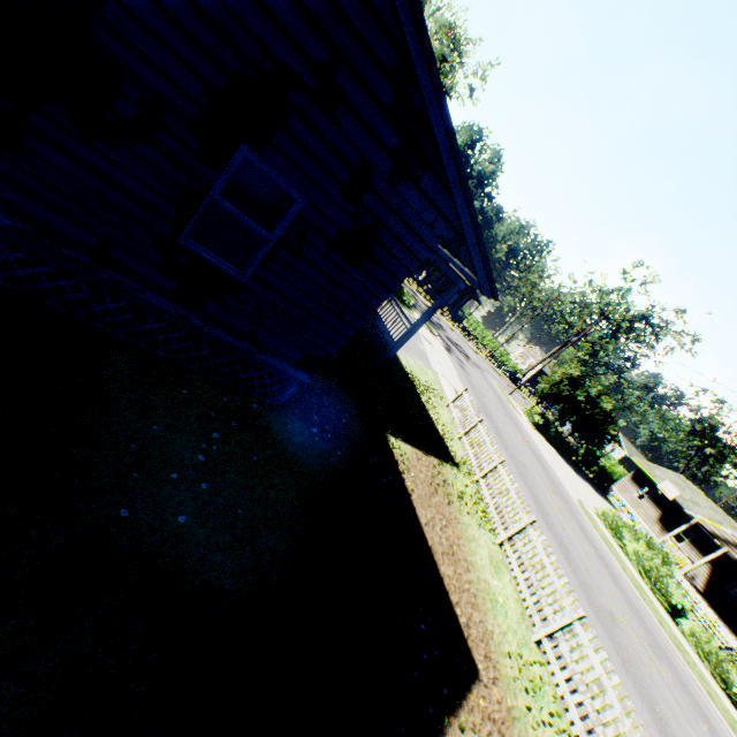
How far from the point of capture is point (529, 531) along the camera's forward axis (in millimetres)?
9883

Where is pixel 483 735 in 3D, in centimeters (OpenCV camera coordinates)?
(165, 528, 530)

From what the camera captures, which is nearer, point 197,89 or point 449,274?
point 197,89

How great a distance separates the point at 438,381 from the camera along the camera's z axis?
19.3 meters

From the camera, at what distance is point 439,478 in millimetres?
10742

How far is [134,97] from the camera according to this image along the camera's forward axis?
4094 mm

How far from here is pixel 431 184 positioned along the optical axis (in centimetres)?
550

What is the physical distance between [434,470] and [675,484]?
3867 centimetres

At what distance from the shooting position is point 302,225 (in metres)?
5.38

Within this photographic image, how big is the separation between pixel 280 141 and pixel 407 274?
8.98 ft

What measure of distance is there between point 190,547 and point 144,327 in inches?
136

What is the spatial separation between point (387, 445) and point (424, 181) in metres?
6.54

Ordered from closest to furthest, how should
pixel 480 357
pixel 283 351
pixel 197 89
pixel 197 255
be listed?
pixel 197 89 → pixel 197 255 → pixel 283 351 → pixel 480 357

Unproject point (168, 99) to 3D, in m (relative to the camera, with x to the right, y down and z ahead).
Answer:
(-2.27, -3.05, 4.18)

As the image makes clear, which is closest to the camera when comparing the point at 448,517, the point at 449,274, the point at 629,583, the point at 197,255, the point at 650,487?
the point at 197,255

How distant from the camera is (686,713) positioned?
37.8ft

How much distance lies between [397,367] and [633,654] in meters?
12.4

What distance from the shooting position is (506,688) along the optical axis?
6.40 meters

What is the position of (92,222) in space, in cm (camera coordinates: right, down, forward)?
(-352, -186, 471)

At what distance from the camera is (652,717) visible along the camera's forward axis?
31.5 feet

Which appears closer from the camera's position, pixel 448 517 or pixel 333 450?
pixel 333 450

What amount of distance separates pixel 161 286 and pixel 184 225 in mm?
1001

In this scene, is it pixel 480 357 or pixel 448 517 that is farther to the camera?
pixel 480 357
